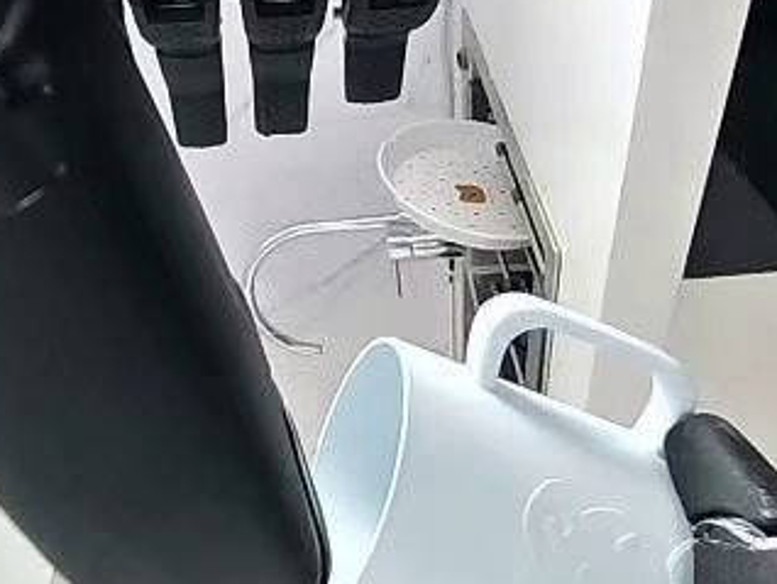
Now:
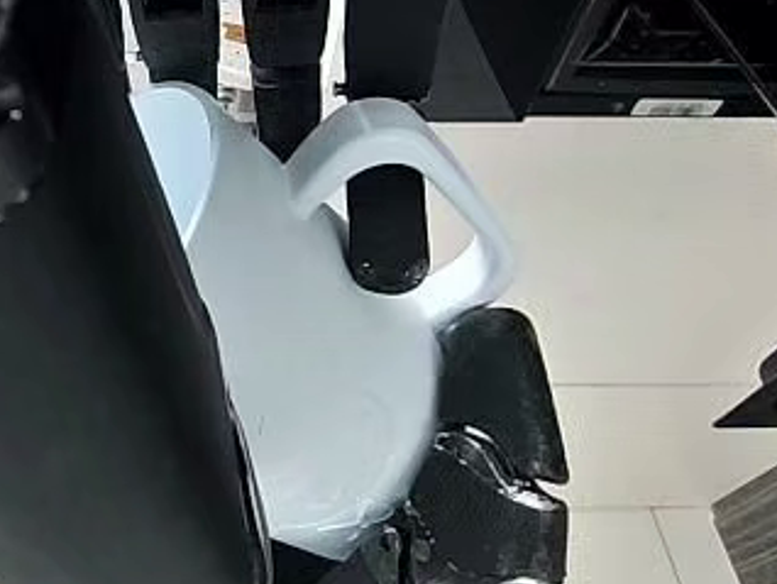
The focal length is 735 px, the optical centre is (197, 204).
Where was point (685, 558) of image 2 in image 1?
out of view
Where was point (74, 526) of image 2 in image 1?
on the gripper
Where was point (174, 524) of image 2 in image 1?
on the gripper
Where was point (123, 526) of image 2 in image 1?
on the gripper
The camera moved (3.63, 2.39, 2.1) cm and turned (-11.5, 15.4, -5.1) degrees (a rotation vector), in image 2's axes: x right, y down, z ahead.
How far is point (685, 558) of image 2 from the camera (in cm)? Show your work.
Same point in image 1: out of view, so can't triangulate
Depth ≈ 105.5 cm
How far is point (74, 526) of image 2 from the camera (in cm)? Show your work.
Same point in image 1: it moves with the camera, so can't triangulate
Depth ≈ 7.4 cm
